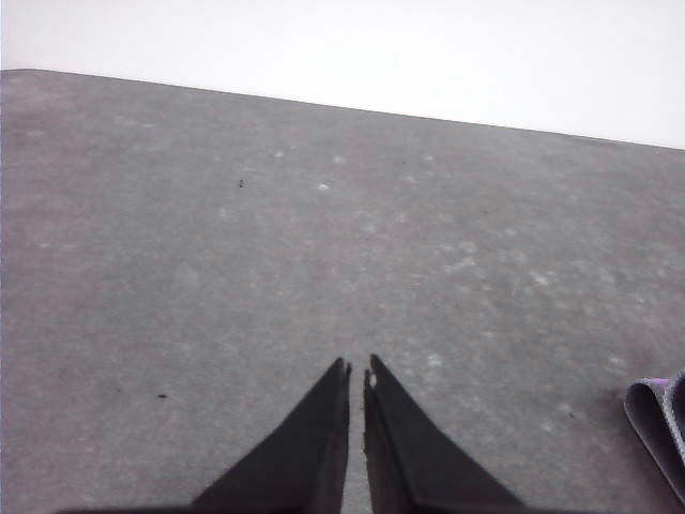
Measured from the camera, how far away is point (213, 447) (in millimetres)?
229

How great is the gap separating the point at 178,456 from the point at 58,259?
18.2 centimetres

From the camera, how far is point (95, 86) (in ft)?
2.073

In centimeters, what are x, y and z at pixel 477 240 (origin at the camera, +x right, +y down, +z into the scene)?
(10.9, -1.4, 43.5)

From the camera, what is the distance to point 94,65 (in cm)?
66.4

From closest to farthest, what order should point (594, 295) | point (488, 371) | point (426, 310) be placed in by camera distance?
point (488, 371)
point (426, 310)
point (594, 295)

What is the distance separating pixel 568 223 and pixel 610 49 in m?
0.361

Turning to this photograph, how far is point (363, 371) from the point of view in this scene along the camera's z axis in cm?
28.2

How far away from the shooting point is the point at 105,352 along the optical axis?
0.267 m

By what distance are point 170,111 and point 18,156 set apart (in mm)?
192

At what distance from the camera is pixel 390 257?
0.390m

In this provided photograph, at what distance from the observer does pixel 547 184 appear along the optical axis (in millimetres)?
573

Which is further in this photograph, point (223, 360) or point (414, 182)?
point (414, 182)

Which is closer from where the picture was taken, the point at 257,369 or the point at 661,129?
the point at 257,369

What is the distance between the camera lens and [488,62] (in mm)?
694

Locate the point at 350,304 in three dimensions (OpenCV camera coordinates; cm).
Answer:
(-0.4, 3.3, 33.3)

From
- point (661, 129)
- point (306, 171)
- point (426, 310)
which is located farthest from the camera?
point (661, 129)

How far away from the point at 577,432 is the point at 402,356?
10.3cm

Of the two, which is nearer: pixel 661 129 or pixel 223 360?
pixel 223 360

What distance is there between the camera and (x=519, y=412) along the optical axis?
274 millimetres

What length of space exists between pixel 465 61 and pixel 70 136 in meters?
0.510

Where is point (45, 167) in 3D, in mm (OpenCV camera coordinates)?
(-273, -78, 430)

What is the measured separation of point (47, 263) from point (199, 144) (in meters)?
0.241
